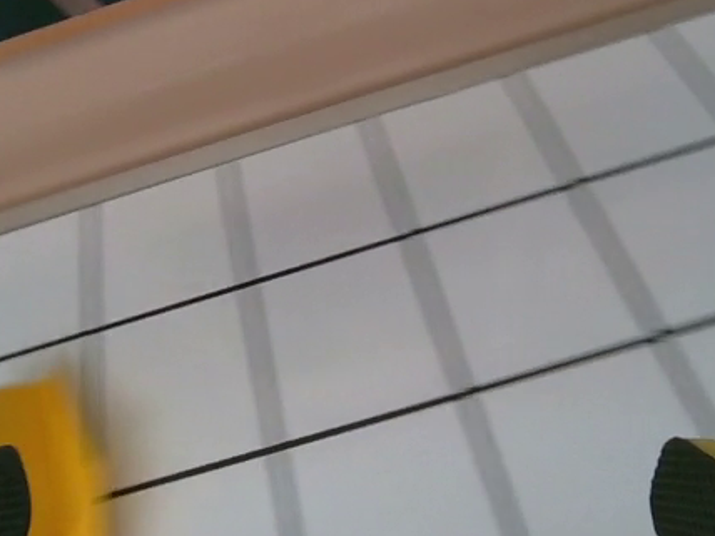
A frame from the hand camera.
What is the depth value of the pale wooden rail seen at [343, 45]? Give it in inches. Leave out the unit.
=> 16.9
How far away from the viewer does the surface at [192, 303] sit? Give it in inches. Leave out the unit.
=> 15.6
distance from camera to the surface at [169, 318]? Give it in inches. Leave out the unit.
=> 15.3
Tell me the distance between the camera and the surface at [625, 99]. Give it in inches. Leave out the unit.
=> 16.3
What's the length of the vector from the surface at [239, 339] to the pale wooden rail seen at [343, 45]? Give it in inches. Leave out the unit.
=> 8.0
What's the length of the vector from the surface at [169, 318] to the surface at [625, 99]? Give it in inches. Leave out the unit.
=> 12.2
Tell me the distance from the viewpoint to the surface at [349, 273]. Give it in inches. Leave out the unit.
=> 15.1
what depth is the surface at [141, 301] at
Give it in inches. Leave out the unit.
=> 15.7
